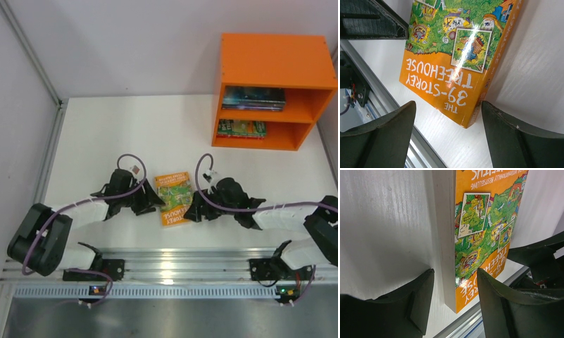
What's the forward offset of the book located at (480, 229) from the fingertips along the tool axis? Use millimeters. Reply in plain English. 30 mm in the pointing direction.
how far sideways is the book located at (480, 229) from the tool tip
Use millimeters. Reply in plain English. That's 27 mm right.
